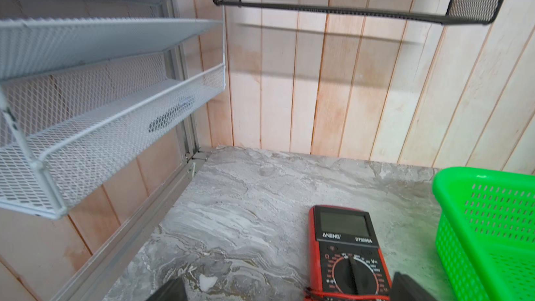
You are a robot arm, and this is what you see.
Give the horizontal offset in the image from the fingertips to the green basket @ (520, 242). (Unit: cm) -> right: 31.2 centimeters
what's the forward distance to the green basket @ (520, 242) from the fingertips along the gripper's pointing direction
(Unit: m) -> 0.153 meters
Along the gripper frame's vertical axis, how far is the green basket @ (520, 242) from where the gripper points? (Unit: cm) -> down: 13.5 centimeters
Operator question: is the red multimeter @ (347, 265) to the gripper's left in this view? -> no
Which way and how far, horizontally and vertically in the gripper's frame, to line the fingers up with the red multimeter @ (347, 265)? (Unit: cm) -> right: 6.4 centimeters, then down: 11.5 centimeters
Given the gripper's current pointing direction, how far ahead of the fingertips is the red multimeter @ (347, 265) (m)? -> 0.102 meters
